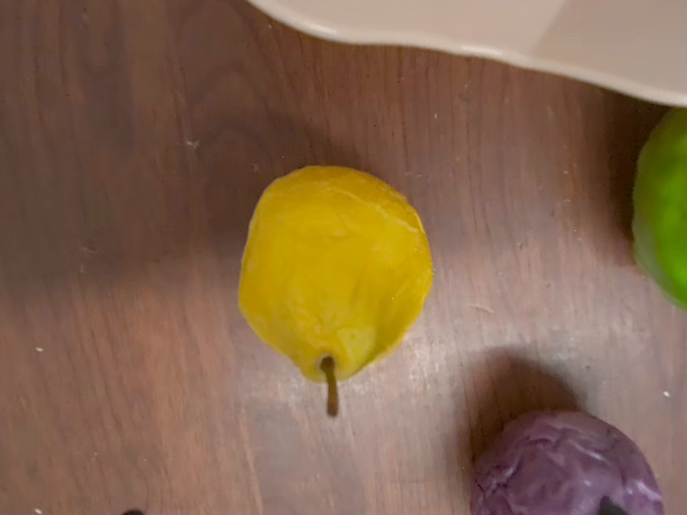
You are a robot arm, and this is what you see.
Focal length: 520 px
If a scanner bar swept this photo starting at its right side, which would it pass over later, the purple fruit seen at (541, 508) or the yellow pear? the yellow pear
To move the view from the purple fruit seen at (541, 508) over to the yellow pear, should the frame pan left or right? left
